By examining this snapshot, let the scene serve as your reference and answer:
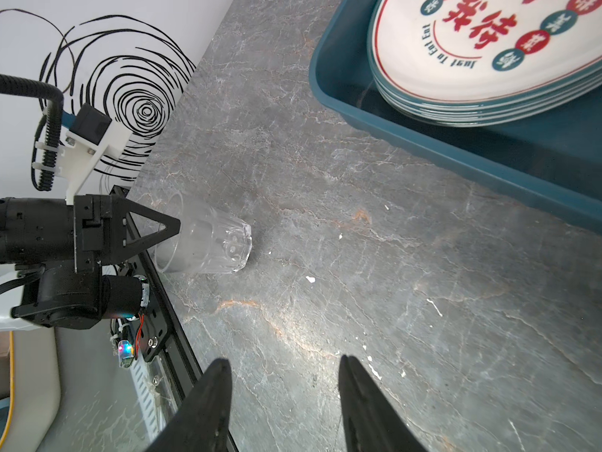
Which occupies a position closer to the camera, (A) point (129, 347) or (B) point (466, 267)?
(B) point (466, 267)

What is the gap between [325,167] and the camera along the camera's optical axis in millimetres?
301

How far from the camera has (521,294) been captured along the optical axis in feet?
0.637

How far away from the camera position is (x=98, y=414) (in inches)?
16.29

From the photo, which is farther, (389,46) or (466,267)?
(389,46)

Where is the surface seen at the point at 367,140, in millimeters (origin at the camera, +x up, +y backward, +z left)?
(88, -282, -71)

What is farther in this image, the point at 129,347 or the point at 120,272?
the point at 120,272

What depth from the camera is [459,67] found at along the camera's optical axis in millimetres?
220

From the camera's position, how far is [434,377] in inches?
8.18

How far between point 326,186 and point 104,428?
51.4 centimetres

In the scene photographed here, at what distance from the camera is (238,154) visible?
0.384 metres

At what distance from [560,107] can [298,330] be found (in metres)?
0.281

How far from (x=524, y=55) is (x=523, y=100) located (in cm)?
4.8

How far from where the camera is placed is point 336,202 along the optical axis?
0.283m

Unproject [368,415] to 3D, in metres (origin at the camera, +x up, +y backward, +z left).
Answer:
(-0.045, -0.067, -0.017)

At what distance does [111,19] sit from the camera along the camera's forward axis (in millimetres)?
442

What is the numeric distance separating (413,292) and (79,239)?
0.967 ft

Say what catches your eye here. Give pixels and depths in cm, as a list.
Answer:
- tumbler [211,242]: 28.5 cm
- bin [438,156]: 17.6 cm
